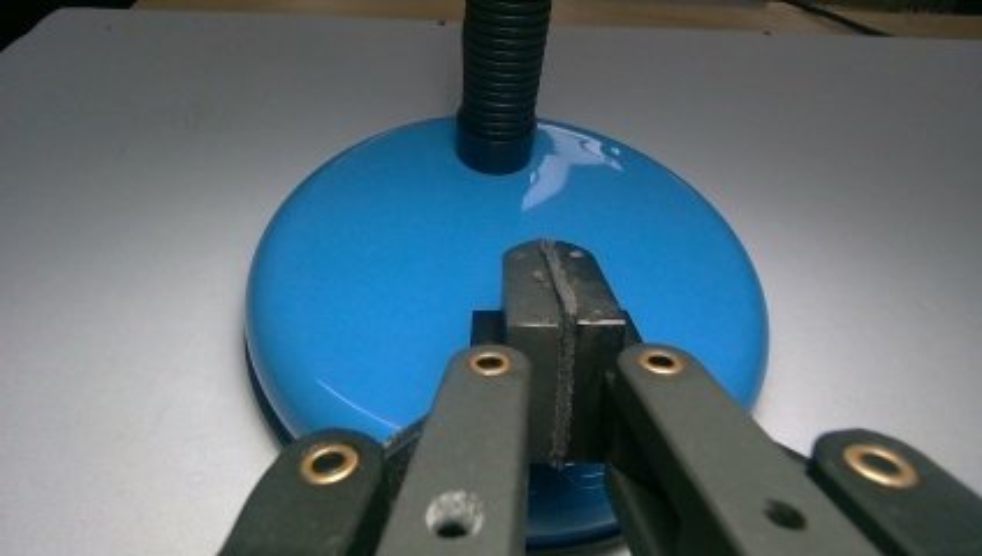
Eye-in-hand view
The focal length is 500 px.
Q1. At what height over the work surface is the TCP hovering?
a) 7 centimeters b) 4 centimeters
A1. b) 4 centimeters

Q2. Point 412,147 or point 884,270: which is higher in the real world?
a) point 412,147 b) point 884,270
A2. a) point 412,147

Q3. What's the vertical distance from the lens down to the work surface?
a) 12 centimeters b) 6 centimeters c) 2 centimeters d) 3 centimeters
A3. a) 12 centimeters

